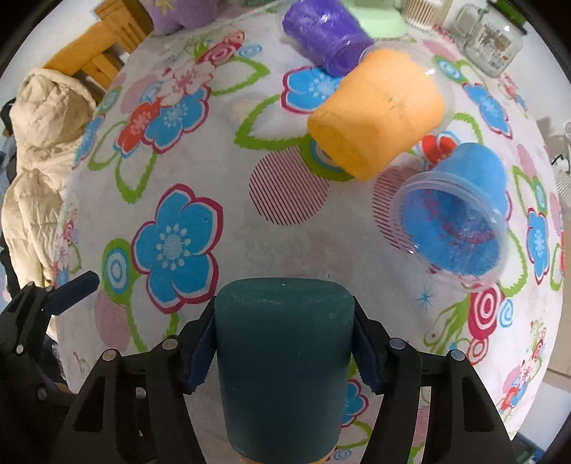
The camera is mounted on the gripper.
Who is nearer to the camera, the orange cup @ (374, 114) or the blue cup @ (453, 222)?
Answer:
orange cup
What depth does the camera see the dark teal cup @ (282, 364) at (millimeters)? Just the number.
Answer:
80
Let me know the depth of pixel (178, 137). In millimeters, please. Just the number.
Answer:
162
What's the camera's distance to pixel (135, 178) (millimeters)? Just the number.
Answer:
163
